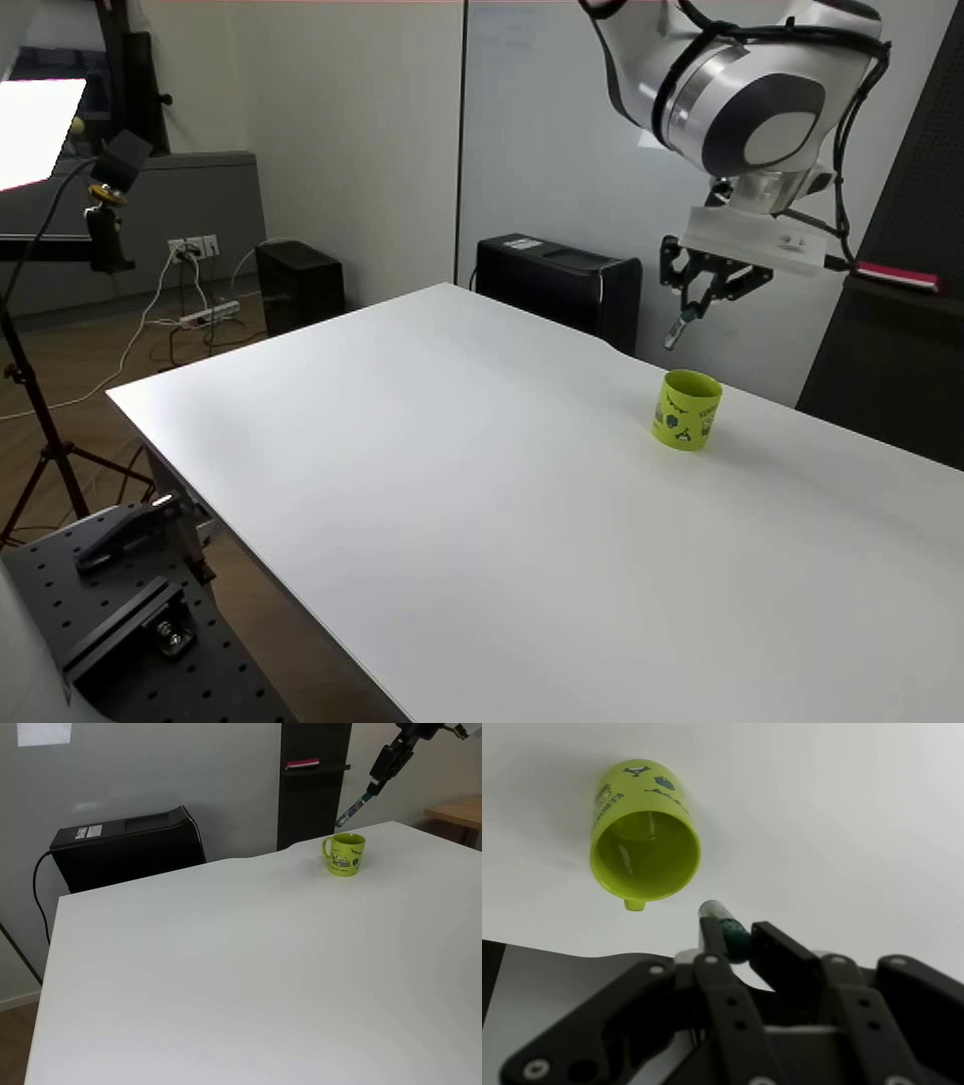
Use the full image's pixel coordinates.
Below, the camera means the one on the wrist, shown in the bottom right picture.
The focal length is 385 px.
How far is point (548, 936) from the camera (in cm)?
46.2
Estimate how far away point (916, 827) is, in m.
0.423
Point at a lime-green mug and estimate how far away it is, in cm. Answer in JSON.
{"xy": [642, 796], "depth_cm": 28.0}
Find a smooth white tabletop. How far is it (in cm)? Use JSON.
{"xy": [831, 838], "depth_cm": 42.0}
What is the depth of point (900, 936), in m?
0.545
